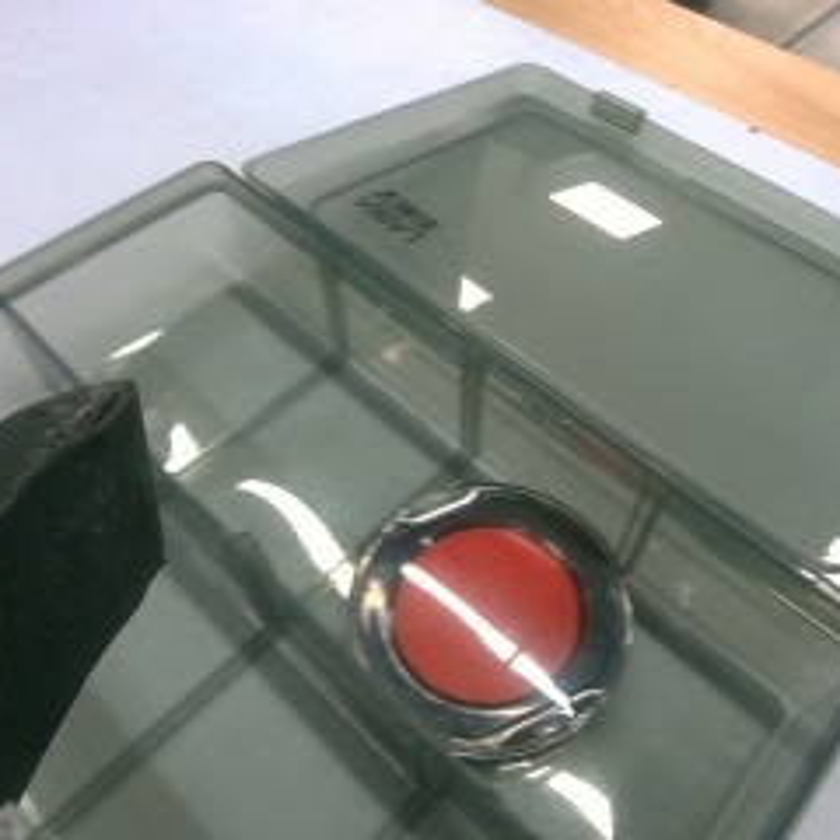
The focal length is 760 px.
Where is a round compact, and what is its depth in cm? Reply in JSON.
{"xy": [491, 600], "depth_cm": 16.6}
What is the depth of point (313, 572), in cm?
17.8
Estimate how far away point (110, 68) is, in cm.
30.4
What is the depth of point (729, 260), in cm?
24.4
